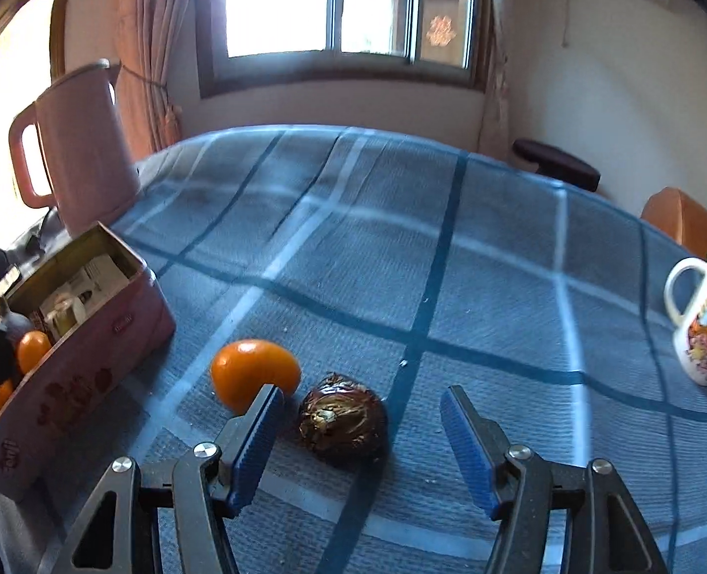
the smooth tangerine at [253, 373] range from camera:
4.7 inches
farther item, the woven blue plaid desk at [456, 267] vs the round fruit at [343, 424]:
The woven blue plaid desk
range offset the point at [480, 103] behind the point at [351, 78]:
22.3 inches
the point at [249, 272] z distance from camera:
8.2 inches
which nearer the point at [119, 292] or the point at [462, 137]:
The point at [119, 292]
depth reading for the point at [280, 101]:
40.4 inches
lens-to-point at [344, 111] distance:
48.3 inches
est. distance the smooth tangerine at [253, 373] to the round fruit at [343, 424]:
1.7 inches
